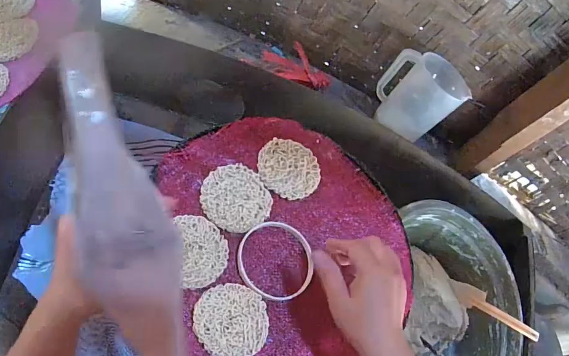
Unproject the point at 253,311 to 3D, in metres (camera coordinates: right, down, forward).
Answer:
(-0.031, 0.138, 0.375)

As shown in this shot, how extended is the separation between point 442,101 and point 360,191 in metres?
0.282

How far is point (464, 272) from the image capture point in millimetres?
697

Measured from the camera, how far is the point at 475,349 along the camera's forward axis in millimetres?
645

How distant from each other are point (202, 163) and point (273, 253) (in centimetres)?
13.3

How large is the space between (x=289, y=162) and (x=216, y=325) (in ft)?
0.718

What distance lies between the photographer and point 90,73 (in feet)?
0.639

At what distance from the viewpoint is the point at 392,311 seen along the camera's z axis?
32.1cm

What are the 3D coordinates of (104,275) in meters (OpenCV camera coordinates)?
(-0.096, 0.051, 0.181)

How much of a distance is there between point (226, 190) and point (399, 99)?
445mm

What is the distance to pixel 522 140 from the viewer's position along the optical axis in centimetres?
63.1

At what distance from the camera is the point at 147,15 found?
2.184ft

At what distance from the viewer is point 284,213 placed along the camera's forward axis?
449mm

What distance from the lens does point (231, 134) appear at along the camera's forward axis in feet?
1.500

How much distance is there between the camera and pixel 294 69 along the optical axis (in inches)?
27.95

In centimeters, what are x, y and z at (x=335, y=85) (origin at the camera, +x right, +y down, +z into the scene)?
(10.9, -19.1, 76.1)
